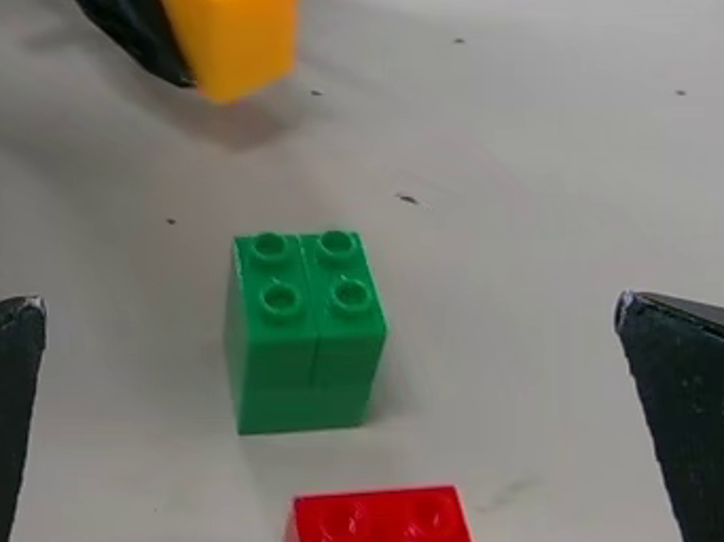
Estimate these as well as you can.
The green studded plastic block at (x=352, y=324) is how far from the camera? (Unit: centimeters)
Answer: 18.2cm
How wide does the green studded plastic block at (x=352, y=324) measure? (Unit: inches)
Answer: 0.6in
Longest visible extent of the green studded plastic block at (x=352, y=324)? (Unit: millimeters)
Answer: 36mm
